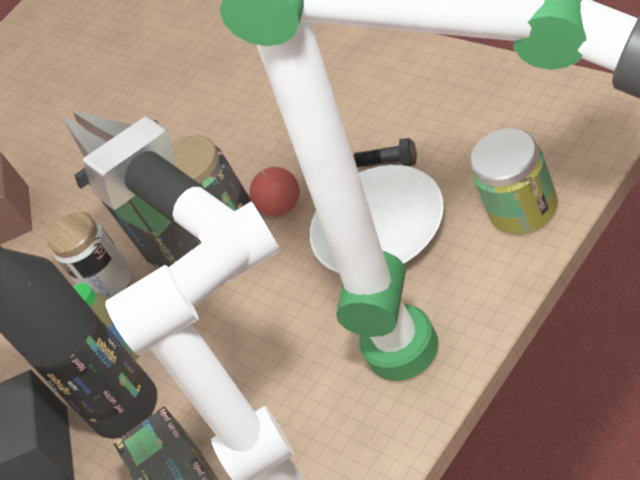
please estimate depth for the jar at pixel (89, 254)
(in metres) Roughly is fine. approx. 1.5m
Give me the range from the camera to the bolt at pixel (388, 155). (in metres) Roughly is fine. approx. 1.5m
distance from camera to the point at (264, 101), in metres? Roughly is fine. approx. 1.7m
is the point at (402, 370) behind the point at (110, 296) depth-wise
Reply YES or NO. NO
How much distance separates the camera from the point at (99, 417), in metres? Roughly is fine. approx. 1.4m
